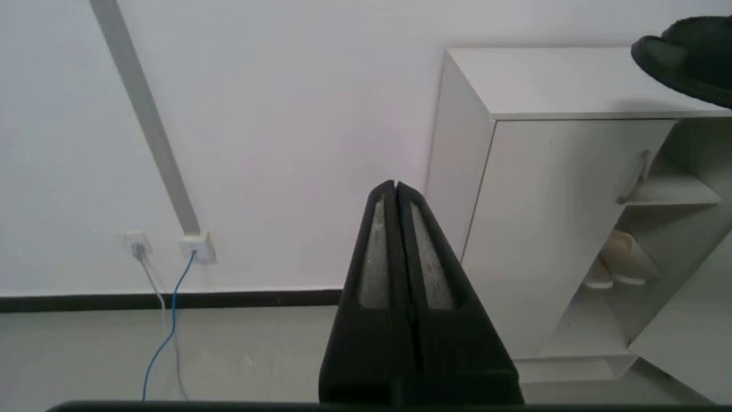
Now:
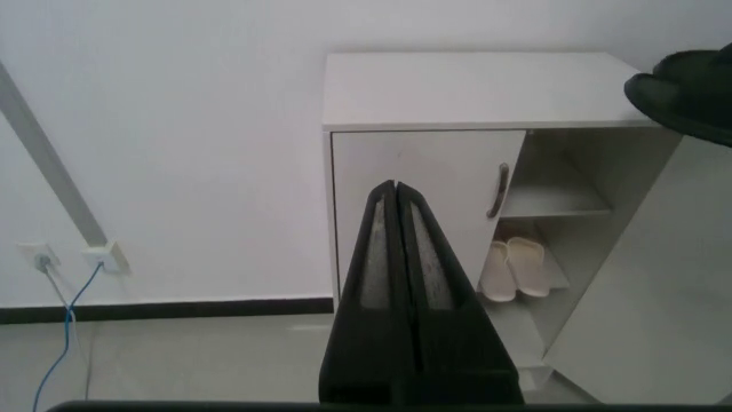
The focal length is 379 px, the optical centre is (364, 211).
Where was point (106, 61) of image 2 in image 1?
[234, 56]
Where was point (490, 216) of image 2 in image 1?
[620, 203]
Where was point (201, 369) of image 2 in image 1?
[284, 355]
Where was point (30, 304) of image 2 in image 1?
[119, 291]
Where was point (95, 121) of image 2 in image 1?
[212, 114]
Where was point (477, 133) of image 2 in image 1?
[630, 123]
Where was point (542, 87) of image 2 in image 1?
hidden
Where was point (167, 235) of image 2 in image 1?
[260, 225]
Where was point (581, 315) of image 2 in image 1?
[679, 303]
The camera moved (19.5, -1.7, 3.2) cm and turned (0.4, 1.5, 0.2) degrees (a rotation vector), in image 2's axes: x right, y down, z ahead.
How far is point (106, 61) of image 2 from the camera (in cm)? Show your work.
Same point in image 1: (234, 56)
Lens distortion: small
Without the rotation = (234, 56) rotated by (-0.4, -1.5, -0.2) degrees = (223, 58)
Parallax in x = 223 - 106 = 117 px
Pixels from centre = 223 - 364 = -141 px
Depth = (focal length * move right - pixels from centre * move ahead) / parallax = (379 * 19.5 - (-141) * 3.2) / 117 = (7390.5 - (-451.2)) / 117 = 7841.7 / 117 = 67.0 cm
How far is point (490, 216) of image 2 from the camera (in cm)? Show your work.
Same point in image 1: (620, 203)
Lens distortion: small
Without the rotation = (620, 203) rotated by (-0.4, -1.5, -0.2) degrees = (606, 205)
Parallax in x = 606 - 490 = 116 px
Pixels from centre = 606 - 364 = 242 px
Depth = (focal length * move right - pixels from centre * move ahead) / parallax = (379 * 19.5 - 242 * 3.2) / 116 = (7390.5 - 774.4) / 116 = 6616.1 / 116 = 57.0 cm
